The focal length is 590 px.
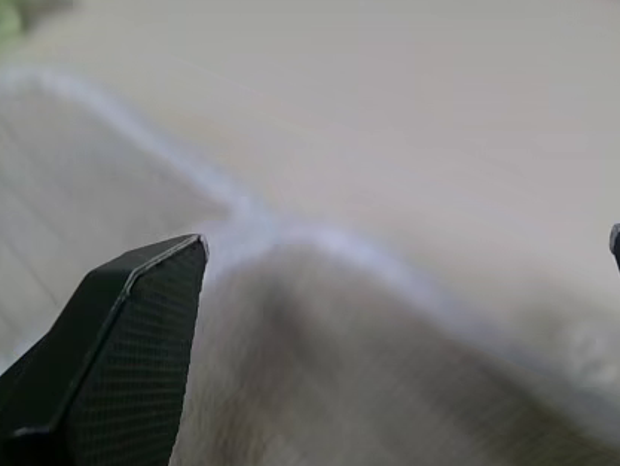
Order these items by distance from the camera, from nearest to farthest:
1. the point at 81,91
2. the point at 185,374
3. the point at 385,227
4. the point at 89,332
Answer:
the point at 89,332
the point at 185,374
the point at 385,227
the point at 81,91

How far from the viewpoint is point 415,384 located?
13.0cm

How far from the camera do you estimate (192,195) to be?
19.2 cm

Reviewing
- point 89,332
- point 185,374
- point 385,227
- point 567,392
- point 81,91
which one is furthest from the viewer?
point 81,91

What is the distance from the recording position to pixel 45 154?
0.21 metres

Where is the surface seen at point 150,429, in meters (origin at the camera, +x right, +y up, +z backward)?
(-0.020, -0.025, -0.077)

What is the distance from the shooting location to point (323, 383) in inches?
5.20

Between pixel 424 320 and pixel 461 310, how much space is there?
0.033ft

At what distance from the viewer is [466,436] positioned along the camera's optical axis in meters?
0.12

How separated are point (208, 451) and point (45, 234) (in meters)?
0.09

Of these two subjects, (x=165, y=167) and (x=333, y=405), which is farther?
(x=165, y=167)

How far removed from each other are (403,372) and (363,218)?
5.8cm

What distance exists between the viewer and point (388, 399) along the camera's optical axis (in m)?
0.13

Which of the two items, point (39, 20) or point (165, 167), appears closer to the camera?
point (165, 167)

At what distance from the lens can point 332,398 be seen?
0.13 m

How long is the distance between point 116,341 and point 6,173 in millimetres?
163

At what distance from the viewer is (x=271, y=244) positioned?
0.557 feet

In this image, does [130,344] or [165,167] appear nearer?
[130,344]

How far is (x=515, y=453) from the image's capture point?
0.12 meters

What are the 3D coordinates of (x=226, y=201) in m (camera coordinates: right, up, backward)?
(-0.026, 0.010, -0.188)

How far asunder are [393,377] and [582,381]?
42 millimetres

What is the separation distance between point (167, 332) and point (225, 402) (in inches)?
2.03

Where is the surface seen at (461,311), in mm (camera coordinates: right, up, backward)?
(38, -20, -146)
